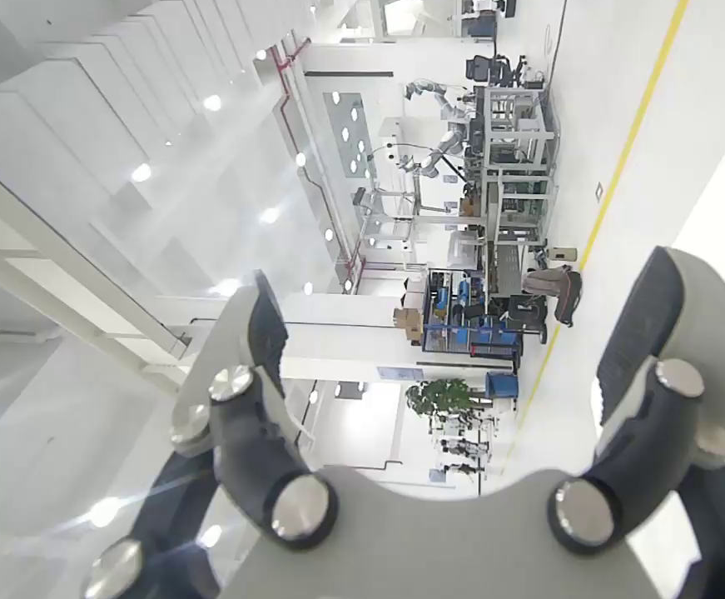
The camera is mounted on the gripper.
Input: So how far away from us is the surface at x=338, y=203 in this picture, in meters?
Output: The surface at x=338, y=203 sits about 6.782 m away.
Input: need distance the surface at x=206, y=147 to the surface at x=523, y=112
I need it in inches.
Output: That's roughly 150.2 in.
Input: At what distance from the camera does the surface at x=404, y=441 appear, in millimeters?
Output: The camera is 6645 mm from the surface at x=404, y=441.
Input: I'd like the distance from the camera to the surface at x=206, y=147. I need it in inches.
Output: 184.2 in.
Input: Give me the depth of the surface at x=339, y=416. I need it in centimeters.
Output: Close to 694.7 cm.
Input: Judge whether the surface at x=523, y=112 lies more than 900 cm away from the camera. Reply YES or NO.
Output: NO
